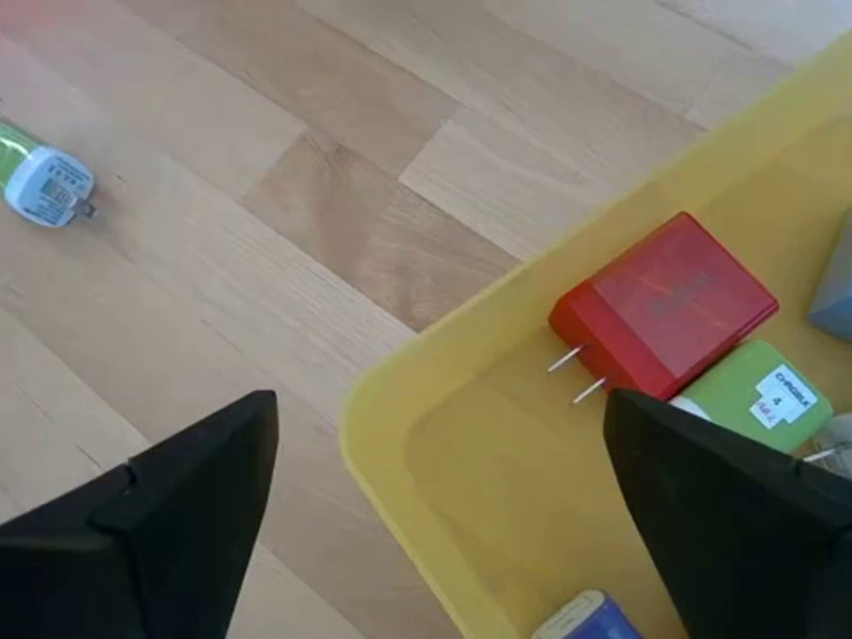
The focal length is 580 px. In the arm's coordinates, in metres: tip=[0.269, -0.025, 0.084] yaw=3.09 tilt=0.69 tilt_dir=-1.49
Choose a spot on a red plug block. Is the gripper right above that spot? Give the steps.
Red plug block: at (664, 329)
Where the gripper would land: (457, 460)
Gap right in the picture ≈ 0.067 m
Gap up in the picture ≈ 0.038 m
Picture right, in the arm's axes = (cos(yaw), sin(yaw)) = (cos(3.09), sin(3.09)) = (-0.999, 0.052)
Picture up, in the arm's axes = (-sin(yaw), cos(yaw)) = (-0.052, -0.999)
Move = gap right · picture right + gap up · picture up = 0.067 · (-0.999, 0.052) + 0.038 · (-0.052, -0.999) = (-0.069, -0.034) m
New position = tip + move = (0.269, -0.025) + (-0.069, -0.034) = (0.200, -0.059) m
Distance to move = √((-0.069)² + (-0.034)²) = 0.077 m
Lined up (within 0.02 m)? 0.077 ≥ 0.02, so no
